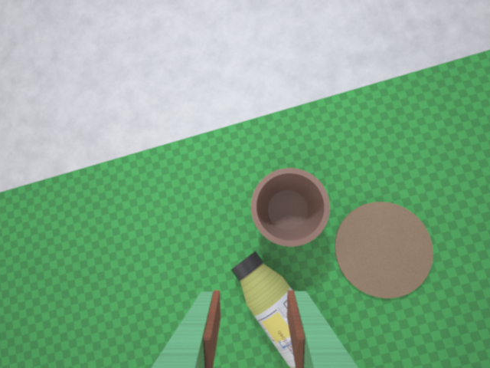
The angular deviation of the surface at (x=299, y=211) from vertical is 90°.
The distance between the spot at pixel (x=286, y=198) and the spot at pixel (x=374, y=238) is 9 centimetres.
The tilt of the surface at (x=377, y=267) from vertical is 90°.
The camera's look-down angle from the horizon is 79°.
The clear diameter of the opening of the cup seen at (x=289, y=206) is 6 centimetres.
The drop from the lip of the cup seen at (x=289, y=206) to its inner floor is 5 centimetres.
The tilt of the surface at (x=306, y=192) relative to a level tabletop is 72°.
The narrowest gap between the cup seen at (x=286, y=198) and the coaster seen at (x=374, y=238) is 3 centimetres.
